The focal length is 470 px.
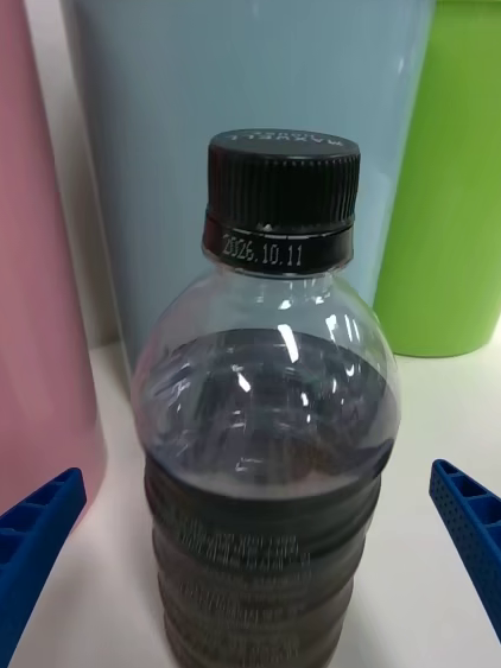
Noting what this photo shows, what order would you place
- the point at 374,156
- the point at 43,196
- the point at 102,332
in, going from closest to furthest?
the point at 43,196
the point at 374,156
the point at 102,332

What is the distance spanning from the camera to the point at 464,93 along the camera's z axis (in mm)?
255

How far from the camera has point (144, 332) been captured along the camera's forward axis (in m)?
0.235

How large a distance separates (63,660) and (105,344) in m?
0.227

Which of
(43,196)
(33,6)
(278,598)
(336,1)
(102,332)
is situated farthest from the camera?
(102,332)

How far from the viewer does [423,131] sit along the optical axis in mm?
270

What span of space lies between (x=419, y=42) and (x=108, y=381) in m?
0.264

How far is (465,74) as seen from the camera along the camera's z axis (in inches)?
9.83

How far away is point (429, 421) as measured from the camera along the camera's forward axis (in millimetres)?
294

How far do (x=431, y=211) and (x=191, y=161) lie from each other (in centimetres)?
18.1

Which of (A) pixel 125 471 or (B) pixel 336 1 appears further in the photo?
(A) pixel 125 471

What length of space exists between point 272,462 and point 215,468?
1.2cm

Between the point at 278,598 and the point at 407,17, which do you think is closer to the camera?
the point at 278,598

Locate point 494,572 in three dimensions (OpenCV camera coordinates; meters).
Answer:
(0.058, 0.057, 0.107)

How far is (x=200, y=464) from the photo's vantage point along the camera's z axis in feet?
0.332

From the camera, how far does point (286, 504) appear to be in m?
0.099

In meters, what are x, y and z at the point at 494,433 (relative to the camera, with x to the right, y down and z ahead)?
(0.152, 0.062, 0.283)

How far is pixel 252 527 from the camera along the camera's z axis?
10.2 cm

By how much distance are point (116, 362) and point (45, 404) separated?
0.159m

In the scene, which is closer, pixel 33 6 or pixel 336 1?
pixel 336 1

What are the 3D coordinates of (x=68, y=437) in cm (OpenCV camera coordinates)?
(-8.1, 4.6, 20.7)

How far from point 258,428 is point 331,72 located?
127mm

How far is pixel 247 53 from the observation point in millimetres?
151
